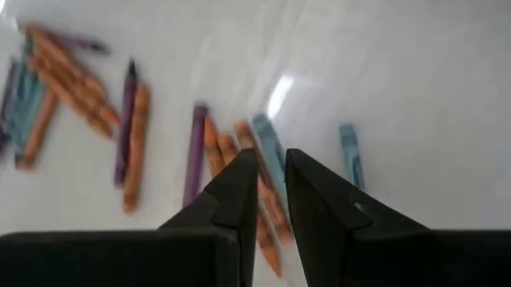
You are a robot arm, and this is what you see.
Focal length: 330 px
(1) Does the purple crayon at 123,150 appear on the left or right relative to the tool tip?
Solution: left
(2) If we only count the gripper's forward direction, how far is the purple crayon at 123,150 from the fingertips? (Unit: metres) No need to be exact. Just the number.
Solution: 0.11
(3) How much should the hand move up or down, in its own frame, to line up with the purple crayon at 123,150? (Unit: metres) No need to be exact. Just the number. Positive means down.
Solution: 0.05
